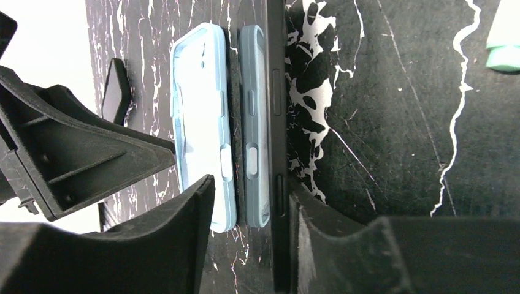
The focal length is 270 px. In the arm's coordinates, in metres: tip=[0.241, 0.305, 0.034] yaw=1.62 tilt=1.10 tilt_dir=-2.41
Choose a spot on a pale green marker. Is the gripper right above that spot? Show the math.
Pale green marker: at (503, 45)
Spot straight below the gripper: (259, 178)
Offset right in the picture ≈ 0.103 m
Offset up in the picture ≈ 0.054 m
Picture right, in the arm's axes = (cos(yaw), sin(yaw)) = (cos(1.62), sin(1.62)) = (-0.049, 0.999)
Picture up, in the arm's axes = (-sin(yaw), cos(yaw)) = (-0.999, -0.049)
Move = offset right × picture right + offset up × picture up = 0.103 × (-0.049, 0.999) + 0.054 × (-0.999, -0.049) = (-0.059, 0.100) m
Goal = tip + move = (0.241, 0.305) + (-0.059, 0.100) = (0.182, 0.405) m
Distance to move = √((-0.059)² + 0.100²) = 0.116 m
Lined up (within 0.02 m)? 0.116 ≥ 0.02, so no
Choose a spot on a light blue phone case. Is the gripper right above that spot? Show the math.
Light blue phone case: at (197, 68)
Spot straight below the gripper: (259, 178)
Offset right in the picture ≈ -0.078 m
Offset up in the picture ≈ 0.074 m
Picture right, in the arm's axes = (cos(yaw), sin(yaw)) = (cos(1.62), sin(1.62)) = (-0.049, 0.999)
Picture up, in the arm's axes = (-sin(yaw), cos(yaw)) = (-0.999, -0.049)
Move = offset right × picture right + offset up × picture up = -0.078 × (-0.049, 0.999) + 0.074 × (-0.999, -0.049) = (-0.070, -0.082) m
Goal = tip + move = (0.241, 0.305) + (-0.070, -0.082) = (0.171, 0.223) m
Distance to move = √((-0.070)² + (-0.082)²) = 0.108 m
Lined up (within 0.02 m)? 0.108 ≥ 0.02, so no
